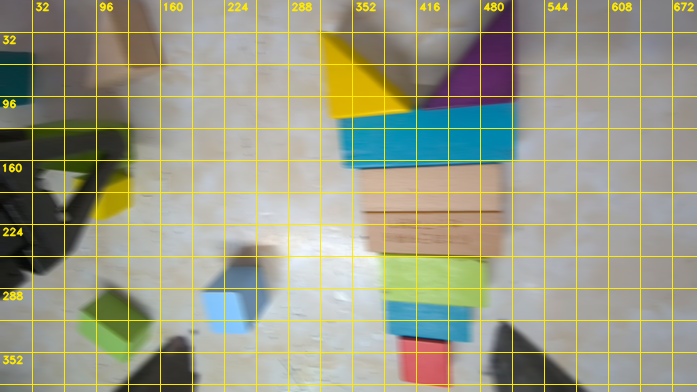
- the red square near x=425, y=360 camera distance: 21.3 cm.
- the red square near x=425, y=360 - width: 3.0 cm.
